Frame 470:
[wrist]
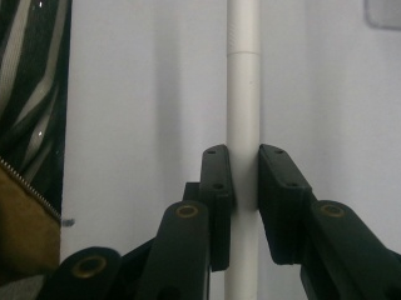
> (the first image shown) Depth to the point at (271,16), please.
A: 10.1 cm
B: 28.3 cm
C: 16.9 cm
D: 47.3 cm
C
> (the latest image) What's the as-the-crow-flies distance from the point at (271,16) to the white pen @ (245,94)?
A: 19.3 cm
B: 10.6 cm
B
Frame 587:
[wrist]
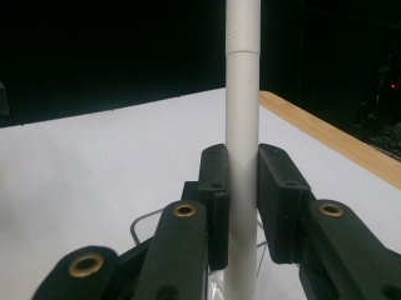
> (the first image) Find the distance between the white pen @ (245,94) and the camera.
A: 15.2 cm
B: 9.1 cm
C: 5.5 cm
B
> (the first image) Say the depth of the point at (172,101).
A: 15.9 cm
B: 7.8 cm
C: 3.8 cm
A
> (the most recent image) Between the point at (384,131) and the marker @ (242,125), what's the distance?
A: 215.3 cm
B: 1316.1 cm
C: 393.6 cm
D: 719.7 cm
A
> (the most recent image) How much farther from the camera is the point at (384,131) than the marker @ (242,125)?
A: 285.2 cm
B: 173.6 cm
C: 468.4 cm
B
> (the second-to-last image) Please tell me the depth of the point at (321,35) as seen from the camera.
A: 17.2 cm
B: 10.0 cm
A
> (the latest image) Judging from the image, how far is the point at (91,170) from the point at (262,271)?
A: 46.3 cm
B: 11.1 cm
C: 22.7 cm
C
